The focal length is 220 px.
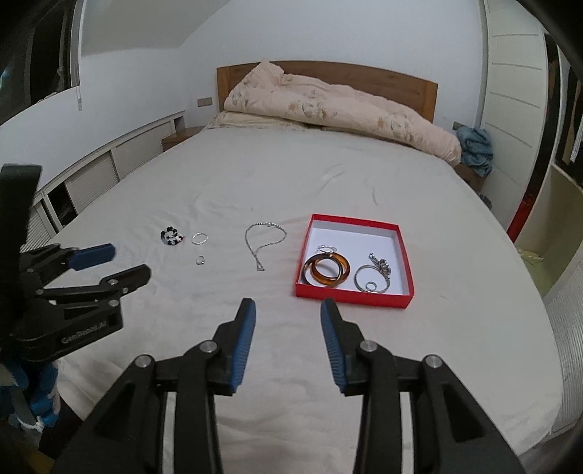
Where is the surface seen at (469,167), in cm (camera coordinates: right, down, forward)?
(136.7, -58.8, 119.8)

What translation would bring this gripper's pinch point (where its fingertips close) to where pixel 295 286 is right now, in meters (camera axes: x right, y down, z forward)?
(0.010, 0.031, 0.233)

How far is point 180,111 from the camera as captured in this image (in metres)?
1.749

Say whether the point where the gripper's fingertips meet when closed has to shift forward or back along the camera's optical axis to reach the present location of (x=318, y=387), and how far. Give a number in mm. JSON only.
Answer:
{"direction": "forward", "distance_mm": 131}

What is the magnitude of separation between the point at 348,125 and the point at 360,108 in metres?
0.151

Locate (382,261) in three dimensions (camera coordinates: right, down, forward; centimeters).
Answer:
(18.7, 3.3, 42.1)

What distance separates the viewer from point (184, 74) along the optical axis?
4.952ft

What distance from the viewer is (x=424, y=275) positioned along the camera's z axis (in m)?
0.403

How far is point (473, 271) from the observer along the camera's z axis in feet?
1.332

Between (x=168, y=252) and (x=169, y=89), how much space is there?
1955 mm

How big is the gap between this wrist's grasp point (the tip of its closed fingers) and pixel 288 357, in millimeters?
209

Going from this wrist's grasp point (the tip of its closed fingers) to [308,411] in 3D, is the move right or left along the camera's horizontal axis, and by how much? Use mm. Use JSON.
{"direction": "right", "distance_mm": 25}

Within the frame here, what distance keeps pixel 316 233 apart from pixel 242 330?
16.80 inches

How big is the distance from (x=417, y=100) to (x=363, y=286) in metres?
1.736

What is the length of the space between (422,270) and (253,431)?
42.9cm

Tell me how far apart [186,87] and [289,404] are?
2.431 metres

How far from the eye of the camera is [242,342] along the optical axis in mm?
82

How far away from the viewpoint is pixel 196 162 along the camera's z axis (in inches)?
34.91

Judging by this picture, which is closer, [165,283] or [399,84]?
[165,283]

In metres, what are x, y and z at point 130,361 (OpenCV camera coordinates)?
(-0.259, 0.190, 0.262)

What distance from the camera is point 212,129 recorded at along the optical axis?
142.1 centimetres

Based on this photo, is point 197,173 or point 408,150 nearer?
point 197,173

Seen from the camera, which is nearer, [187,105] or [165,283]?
[165,283]

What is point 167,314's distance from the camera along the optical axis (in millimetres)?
340

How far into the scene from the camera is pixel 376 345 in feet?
0.249

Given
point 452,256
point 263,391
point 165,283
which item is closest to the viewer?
point 263,391

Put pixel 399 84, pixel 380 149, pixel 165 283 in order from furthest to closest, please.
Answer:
pixel 399 84 > pixel 380 149 > pixel 165 283
